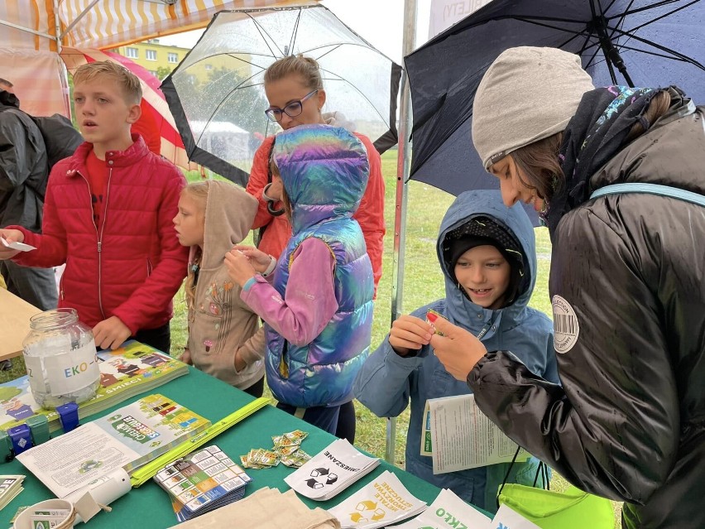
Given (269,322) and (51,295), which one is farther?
(51,295)

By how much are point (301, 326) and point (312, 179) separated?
499 millimetres

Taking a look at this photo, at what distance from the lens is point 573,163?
2.57 ft

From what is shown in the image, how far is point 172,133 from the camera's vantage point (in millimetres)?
4164

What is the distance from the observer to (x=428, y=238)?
798 centimetres

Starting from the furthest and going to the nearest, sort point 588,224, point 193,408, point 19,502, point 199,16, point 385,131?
point 199,16 > point 385,131 > point 193,408 > point 19,502 > point 588,224

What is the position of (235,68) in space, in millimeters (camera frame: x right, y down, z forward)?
(-771, -1292, 3137)

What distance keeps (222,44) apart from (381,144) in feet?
4.21

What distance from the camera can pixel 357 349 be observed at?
6.03 ft

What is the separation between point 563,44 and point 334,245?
98 centimetres

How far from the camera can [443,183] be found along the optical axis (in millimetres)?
1883

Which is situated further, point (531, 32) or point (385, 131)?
point (385, 131)

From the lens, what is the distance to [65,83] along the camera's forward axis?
4.91 m

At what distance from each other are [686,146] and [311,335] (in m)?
1.16

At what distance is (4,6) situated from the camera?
433 centimetres

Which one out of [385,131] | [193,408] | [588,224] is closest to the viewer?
[588,224]

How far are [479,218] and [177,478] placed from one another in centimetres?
103

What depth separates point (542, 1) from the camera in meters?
1.44

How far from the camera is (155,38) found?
163 inches

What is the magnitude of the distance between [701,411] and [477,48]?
125cm

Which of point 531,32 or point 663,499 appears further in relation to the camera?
point 531,32

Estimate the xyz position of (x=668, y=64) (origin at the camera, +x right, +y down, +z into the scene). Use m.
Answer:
(0.98, -0.62, 1.47)

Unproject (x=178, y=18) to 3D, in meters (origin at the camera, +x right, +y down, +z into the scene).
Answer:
(-1.37, -1.93, 3.74)
